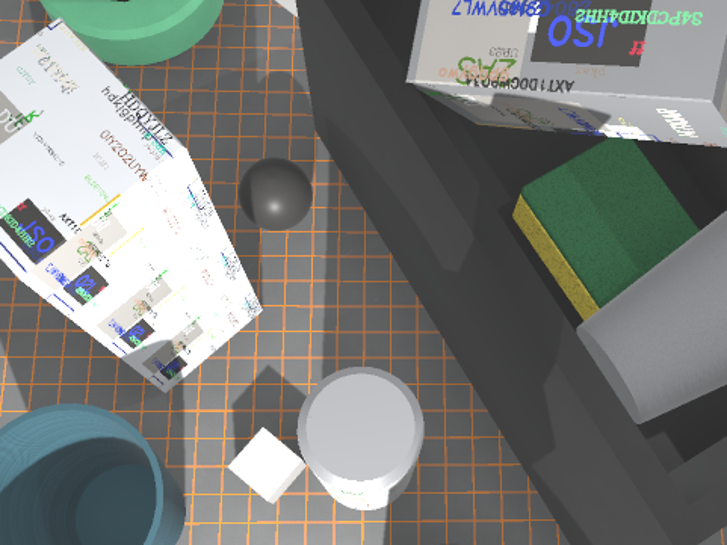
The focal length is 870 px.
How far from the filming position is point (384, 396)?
0.362m

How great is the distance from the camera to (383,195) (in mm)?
465

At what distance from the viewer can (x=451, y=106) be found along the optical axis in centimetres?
39.8

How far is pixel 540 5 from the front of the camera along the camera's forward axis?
0.338 metres

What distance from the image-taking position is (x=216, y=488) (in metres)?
0.482

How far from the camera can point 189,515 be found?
47.8cm

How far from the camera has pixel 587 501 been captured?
1.273 ft

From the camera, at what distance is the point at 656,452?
18.89 inches

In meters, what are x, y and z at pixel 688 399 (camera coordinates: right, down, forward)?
(0.158, 0.062, 0.411)

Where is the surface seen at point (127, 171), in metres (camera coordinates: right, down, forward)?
(-0.082, -0.035, 0.316)

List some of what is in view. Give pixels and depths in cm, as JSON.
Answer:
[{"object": "box", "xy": [597, 26], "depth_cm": 32.4}, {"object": "cup", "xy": [714, 311], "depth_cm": 39.4}, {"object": "block", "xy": [268, 465], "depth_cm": 45.8}]
